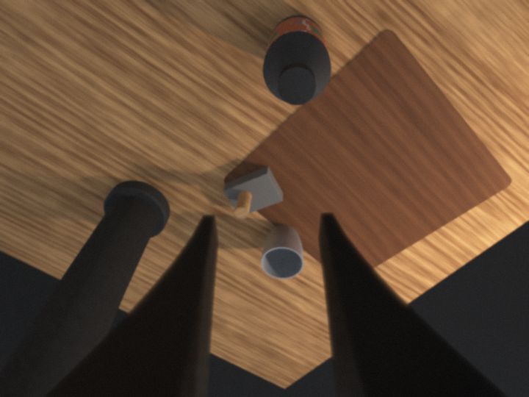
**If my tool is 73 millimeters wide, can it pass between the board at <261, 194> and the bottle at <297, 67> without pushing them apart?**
yes

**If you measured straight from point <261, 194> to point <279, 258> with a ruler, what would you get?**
approximately 112 millimeters

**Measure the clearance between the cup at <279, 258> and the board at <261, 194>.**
approximately 42 millimeters

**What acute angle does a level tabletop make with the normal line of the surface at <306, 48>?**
approximately 30 degrees

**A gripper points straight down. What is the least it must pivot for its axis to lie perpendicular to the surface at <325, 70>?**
approximately 60 degrees

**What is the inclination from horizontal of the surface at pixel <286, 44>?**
approximately 60 degrees

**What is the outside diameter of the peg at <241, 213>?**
approximately 17 millimeters

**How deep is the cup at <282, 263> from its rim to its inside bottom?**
approximately 56 millimeters

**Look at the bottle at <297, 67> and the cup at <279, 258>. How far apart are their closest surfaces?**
approximately 210 millimeters

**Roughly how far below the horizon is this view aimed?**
approximately 56 degrees

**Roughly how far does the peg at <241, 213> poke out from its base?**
approximately 39 millimeters

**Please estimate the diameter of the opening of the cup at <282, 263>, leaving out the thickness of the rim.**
approximately 54 millimeters

